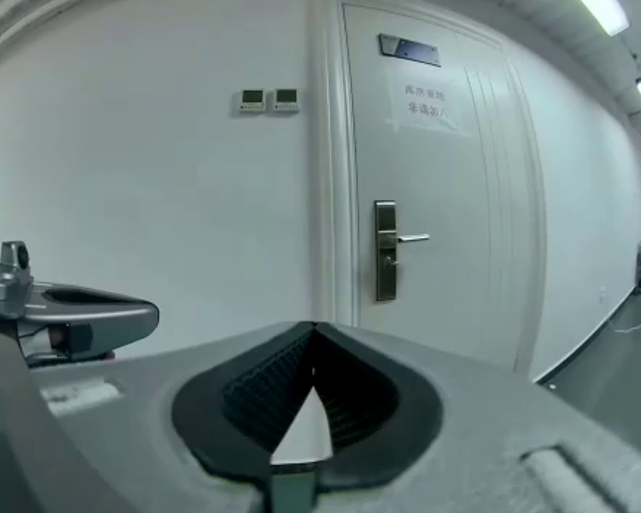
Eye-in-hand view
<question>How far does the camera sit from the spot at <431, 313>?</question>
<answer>76.8 centimetres</answer>
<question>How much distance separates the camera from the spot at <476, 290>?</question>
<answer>78.7 centimetres</answer>
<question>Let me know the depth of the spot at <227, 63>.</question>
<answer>52.6 centimetres</answer>
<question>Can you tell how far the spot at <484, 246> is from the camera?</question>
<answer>76.5 centimetres</answer>
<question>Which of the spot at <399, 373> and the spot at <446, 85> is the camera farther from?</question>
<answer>the spot at <446, 85></answer>
